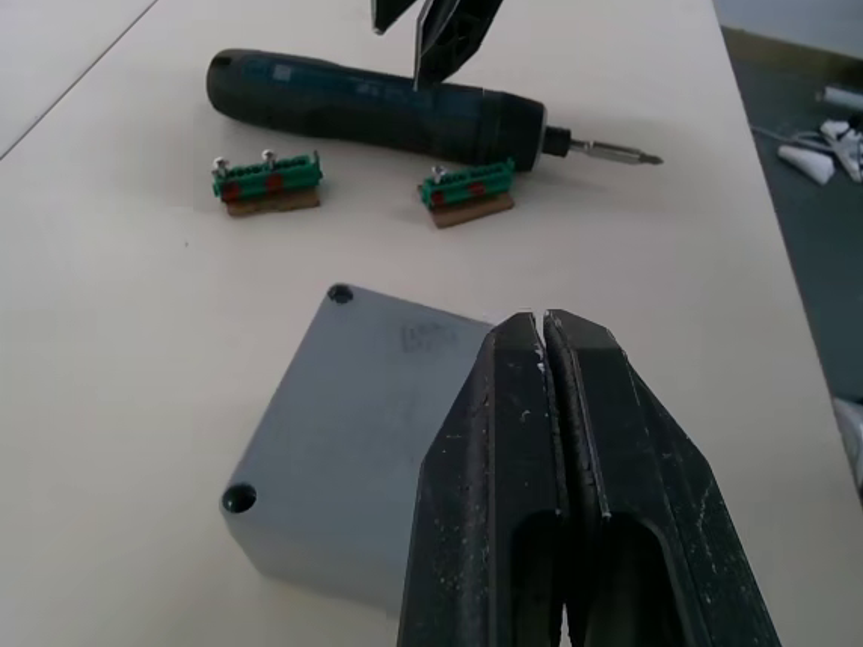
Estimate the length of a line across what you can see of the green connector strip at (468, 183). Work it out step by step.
True size ≈ 4.3 cm
Endpoints: (422, 194), (511, 174)
Apparent size = √((511 - 422)² + (194 - 174)²) = 91 px
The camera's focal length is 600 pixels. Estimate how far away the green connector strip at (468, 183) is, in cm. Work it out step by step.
Distance = focal length × true size / apparent size = 600 × 4.3 / 91 = 28.4 cm
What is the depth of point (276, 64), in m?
0.275
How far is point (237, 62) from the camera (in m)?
0.277
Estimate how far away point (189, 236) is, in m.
0.246
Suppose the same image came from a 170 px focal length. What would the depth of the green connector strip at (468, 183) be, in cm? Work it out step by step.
Distance = focal length × true size / apparent size = 170 × 4.3 / 91 = 8.0 cm
